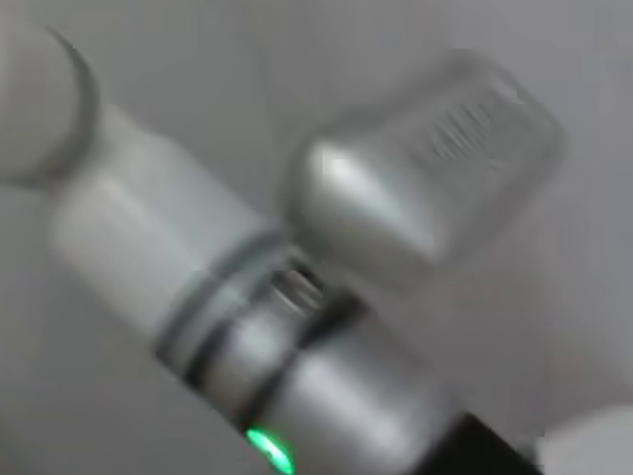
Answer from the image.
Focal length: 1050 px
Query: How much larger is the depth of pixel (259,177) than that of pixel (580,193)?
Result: 1.6 feet
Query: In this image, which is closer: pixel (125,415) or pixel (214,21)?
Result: pixel (214,21)
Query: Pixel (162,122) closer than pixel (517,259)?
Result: no
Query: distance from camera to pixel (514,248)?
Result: 3.2 feet
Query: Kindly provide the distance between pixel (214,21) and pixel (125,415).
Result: 1.8 feet
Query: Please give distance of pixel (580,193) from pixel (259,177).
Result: 1.8 feet
